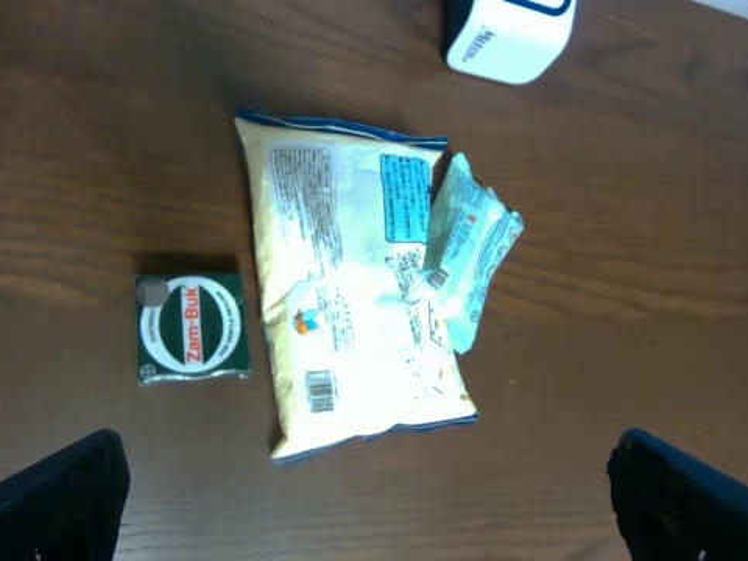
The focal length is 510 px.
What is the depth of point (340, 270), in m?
0.30
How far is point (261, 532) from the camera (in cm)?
31.0
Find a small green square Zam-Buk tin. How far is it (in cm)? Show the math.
Position in the image: (192, 304)
Edges: (138, 330), (245, 327)
Size in pixels = √((245 − 138)² + (330 − 327)²) = 107 px
Actual size ≈ 5.9 cm
Distance from the camera = focal length × actual size / size in pixels = 510 × 5.9 / 107 = 28.1 cm
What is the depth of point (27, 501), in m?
0.07
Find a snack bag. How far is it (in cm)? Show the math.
Position in the image: (340, 173)
Edges: (339, 122), (374, 433)
Size in pixels = √((374 − 339)² + (433 − 122)²) = 313 px
Actual size ≈ 19.3 cm
Distance from the camera = focal length × actual size / size in pixels = 510 × 19.3 / 313 = 31.4 cm
